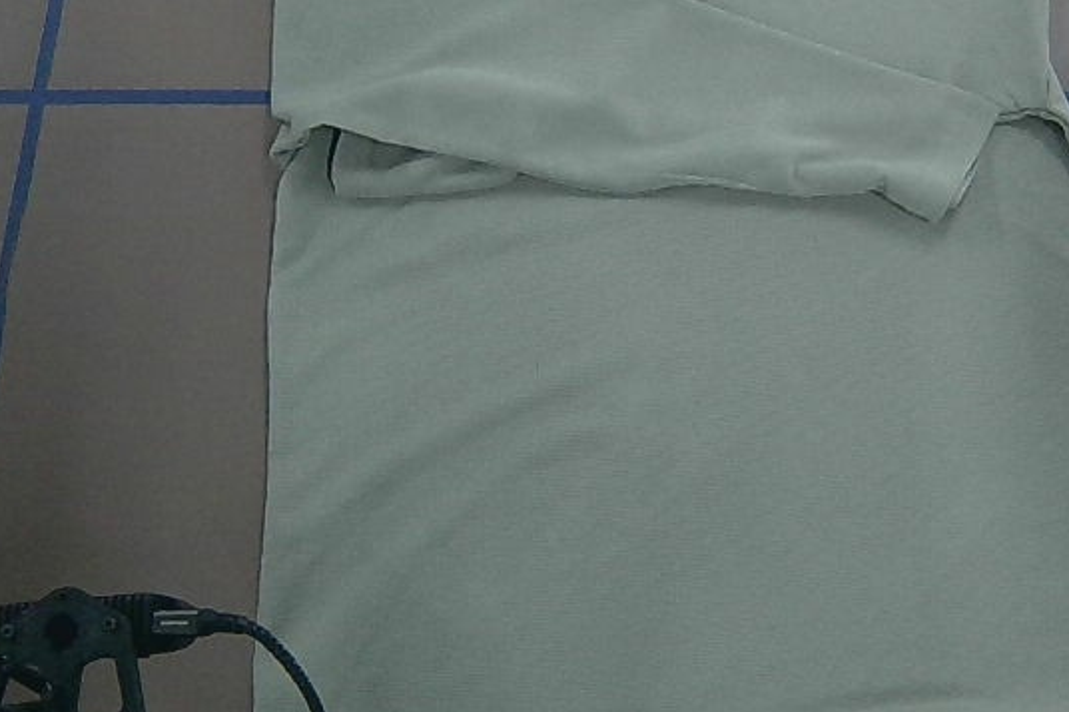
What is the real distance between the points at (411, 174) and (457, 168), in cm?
2.9
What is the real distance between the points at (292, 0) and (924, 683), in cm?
57.5
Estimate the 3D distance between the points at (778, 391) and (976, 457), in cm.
12.2
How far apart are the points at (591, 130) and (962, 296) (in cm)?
25.1
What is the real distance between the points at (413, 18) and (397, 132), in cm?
9.8
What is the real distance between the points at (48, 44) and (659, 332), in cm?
44.1
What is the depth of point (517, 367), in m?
0.831
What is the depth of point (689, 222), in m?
0.865
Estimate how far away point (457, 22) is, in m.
0.907
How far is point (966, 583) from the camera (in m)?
0.792
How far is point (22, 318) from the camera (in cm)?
84.0
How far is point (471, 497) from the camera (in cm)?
80.2
